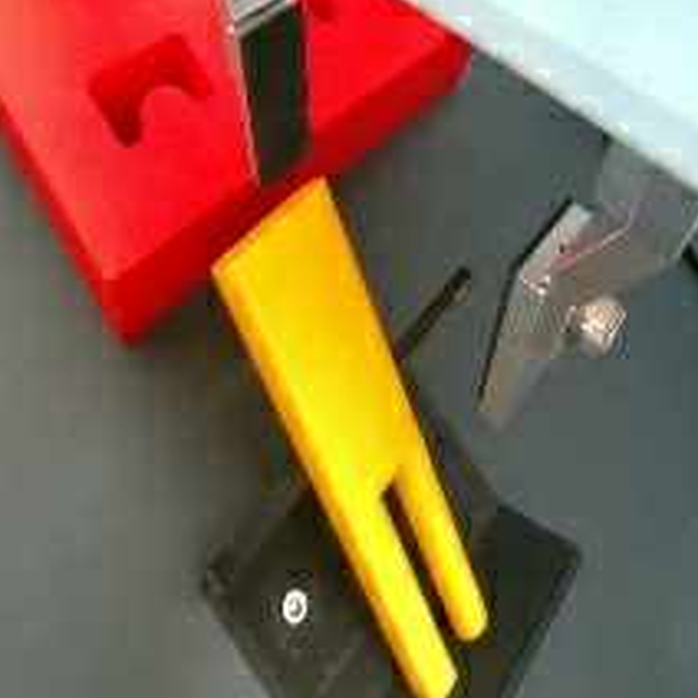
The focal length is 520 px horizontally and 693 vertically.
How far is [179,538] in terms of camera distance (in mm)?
207

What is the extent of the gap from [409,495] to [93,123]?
153mm

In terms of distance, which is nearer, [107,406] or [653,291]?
[107,406]

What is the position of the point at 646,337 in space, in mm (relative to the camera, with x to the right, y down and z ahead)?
(183, -5, 311)

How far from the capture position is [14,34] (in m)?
0.187

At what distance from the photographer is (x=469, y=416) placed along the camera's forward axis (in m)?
0.260

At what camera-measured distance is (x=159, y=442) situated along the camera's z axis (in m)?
0.214

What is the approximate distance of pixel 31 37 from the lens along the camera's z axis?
0.189 metres

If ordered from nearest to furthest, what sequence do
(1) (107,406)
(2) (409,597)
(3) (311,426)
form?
(3) (311,426) < (2) (409,597) < (1) (107,406)

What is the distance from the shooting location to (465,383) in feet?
0.868

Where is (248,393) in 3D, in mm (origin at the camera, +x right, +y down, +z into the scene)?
(-45, 15, 230)

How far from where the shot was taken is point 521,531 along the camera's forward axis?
0.762 feet

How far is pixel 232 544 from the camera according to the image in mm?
149

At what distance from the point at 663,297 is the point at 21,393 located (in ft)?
1.164

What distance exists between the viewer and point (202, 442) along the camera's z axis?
0.219 metres

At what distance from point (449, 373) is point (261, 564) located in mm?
118

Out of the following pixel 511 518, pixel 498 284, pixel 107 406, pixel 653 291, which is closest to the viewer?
pixel 107 406

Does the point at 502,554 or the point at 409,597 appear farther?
the point at 502,554

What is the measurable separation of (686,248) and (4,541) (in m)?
0.397

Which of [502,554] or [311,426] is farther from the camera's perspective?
[502,554]

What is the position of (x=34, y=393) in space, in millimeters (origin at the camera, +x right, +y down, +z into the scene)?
(-125, 13, 205)

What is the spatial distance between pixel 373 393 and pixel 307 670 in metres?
0.095

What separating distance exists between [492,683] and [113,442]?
0.166 m
